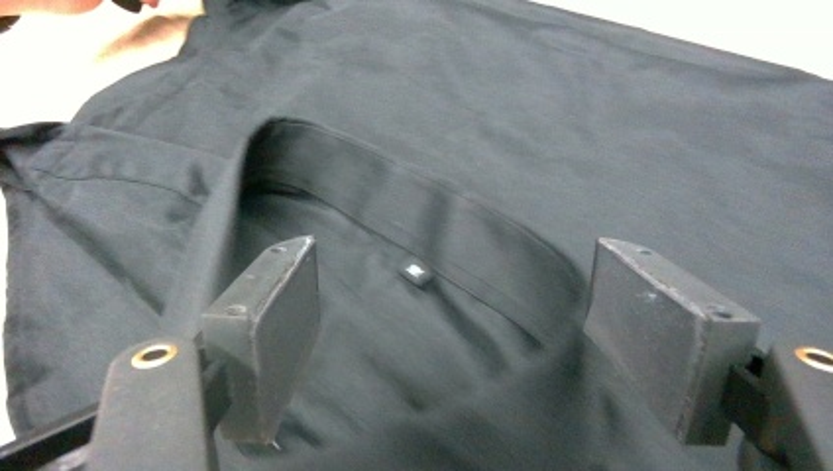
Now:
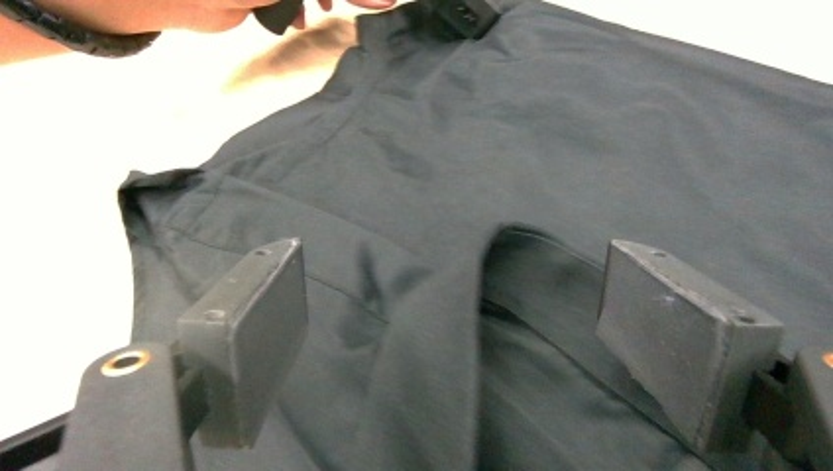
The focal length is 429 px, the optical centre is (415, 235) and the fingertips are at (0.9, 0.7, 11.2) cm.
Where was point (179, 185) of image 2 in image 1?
[42, 136]
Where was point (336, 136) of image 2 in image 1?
[183, 87]
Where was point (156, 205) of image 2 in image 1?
[20, 153]
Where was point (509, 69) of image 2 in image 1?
[328, 19]
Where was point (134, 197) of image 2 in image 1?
[1, 149]
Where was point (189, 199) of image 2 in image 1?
[51, 146]
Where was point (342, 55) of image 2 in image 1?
[190, 24]
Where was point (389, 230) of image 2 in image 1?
[219, 148]
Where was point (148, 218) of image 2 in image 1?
[14, 165]
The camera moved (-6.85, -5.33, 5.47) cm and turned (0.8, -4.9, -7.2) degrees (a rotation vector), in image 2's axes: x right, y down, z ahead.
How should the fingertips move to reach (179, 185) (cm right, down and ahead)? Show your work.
In image 1: (42, 136)
Lens distortion: small
Without the rotation = (42, 136) rotated by (-0.8, 4.9, 7.2) degrees = (117, 108)
Shift in y = 108 − 185 = -77 px
Pixels from centre = 108 − 235 = -127 px
Depth = (focal length × move down − pixels from centre × move ahead) / shift = (429 × (-5.33) − (-127) × 5.47) / (-77) = (-2286.57 − (-694.69)) / (-77) = -1591.88 / (-77) = 20.7 cm
Right of the camera ≈ -11.5 cm
Down from the camera ≈ -2.4 cm
Offset = (right, down, depth) − fingertips = (-11.5, -2.4, 20.7) − (0.9, 0.7, 11.2) = (-12.4, -3.1, 9.5) cm
Would the fingertips close on that exact spot? no
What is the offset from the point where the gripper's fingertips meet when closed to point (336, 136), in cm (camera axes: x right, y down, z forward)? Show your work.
In image 1: (183, 87)
Lens distortion: small
Without the rotation = (183, 87) rotated by (-0.8, 4.9, 7.2) degrees = (248, 75)
Shift in x = 248 − 336 = -88 px
Pixels from centre = 248 − 415 = -167 px
Depth = (focal length × move right − pixels from centre × move ahead) / shift = (429 × (-6.85) − (-167) × 5.47) / (-88) = (-2938.65 − (-913.49)) / (-88) = -2025.16 / (-88) = 23.0 cm
Right of the camera = (x − centre x) × depth / focal length = (336 − 415) × 23.0 / 429 = -4.2 cm
Down from the camera = (y − centre y) × depth / focal length = (136 − 235) × 23.0 / 429 = -5.3 cm
Offset = (right, down, depth) − fingertips = (-4.2, -5.3, 23.0) − (0.9, 0.7, 11.2) = (-5.1, -6.0, 11.8) cm
Would the fingertips close on that exact spot? no
